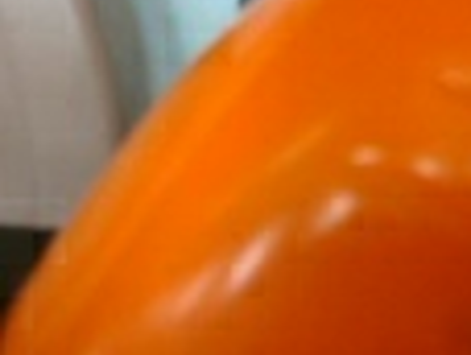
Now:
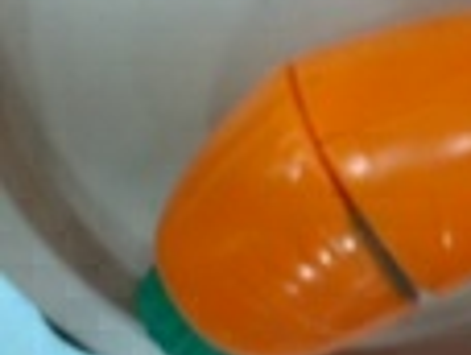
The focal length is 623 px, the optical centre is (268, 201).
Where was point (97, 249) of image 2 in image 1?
out of view
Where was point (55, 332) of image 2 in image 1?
out of view
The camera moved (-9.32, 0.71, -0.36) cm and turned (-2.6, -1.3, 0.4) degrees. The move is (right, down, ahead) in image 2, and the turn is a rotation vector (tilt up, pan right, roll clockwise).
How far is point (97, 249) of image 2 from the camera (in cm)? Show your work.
Same point in image 1: out of view, so can't triangulate
Depth by eye ≈ 11.0 cm
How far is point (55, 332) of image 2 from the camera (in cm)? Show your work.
Same point in image 1: out of view, so can't triangulate
Depth by eye ≈ 13.3 cm
